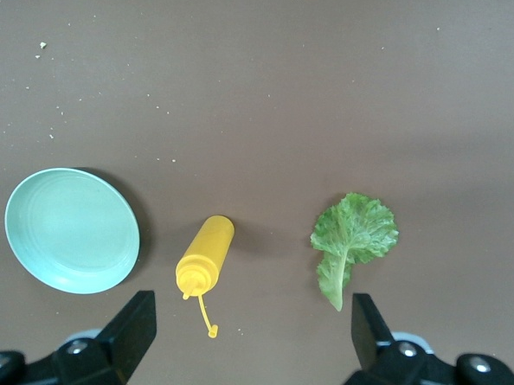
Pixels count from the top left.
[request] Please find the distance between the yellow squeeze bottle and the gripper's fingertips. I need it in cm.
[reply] roughly 20.8 centimeters
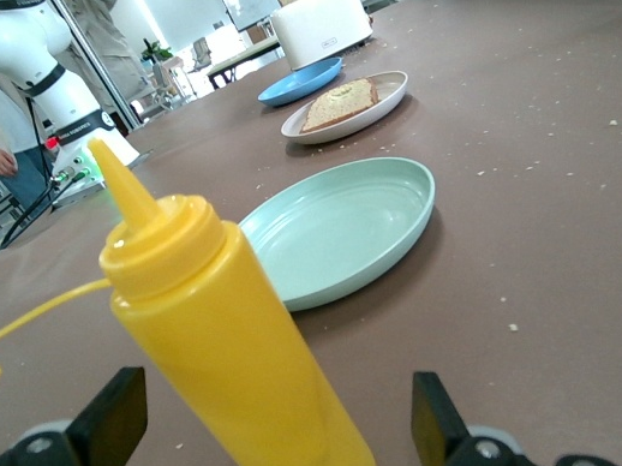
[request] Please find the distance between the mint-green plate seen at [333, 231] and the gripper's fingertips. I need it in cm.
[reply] roughly 24.7 centimeters
